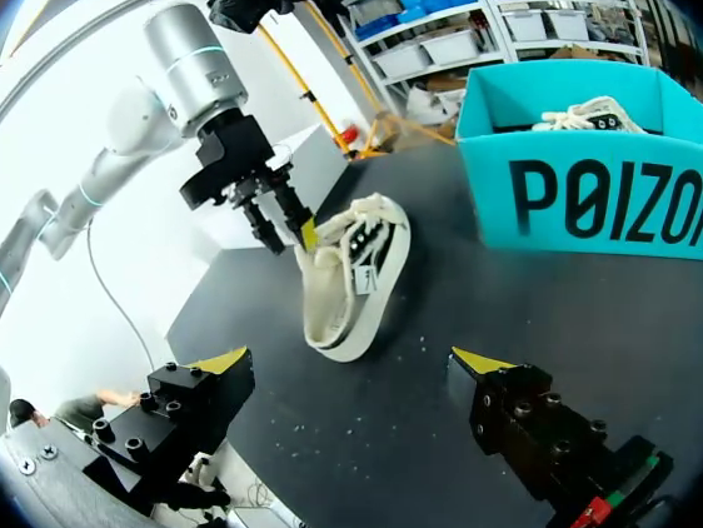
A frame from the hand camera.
Please estimate how far the spot at pixel (500, 284) lies from the shoe at (348, 283).
a. 8.2cm b. 17.8cm c. 38.4cm d. 3.8cm
Answer: b
Please estimate how far the spot at pixel (420, 446) lies from the spot at pixel (280, 288).
a. 58.4cm b. 92.9cm c. 36.7cm
Answer: c
Please estimate how far the spot at pixel (264, 80) lies from the spot at pixel (362, 144).
a. 190.1cm b. 107.9cm
Answer: b
Please estimate how far the spot at pixel (293, 118) lies from the spot at pixel (193, 275).
a. 137.1cm b. 86.5cm c. 345.0cm d. 217.5cm
Answer: a
If I'm looking through this camera, how far away is the shoe at (348, 283)?
a. 58.7cm b. 30.3cm
Answer: b
Give me the depth of the spot at pixel (293, 118).
a. 181.2cm b. 89.6cm c. 366.6cm d. 741.6cm
Answer: a
Depth reading at the spot at pixel (500, 284)?
a. 61.6cm b. 26.8cm c. 93.4cm d. 40.6cm
Answer: b
For this image, determine the depth of the spot at pixel (280, 288).
a. 7.7cm b. 26.3cm c. 48.5cm d. 14.2cm
Answer: c
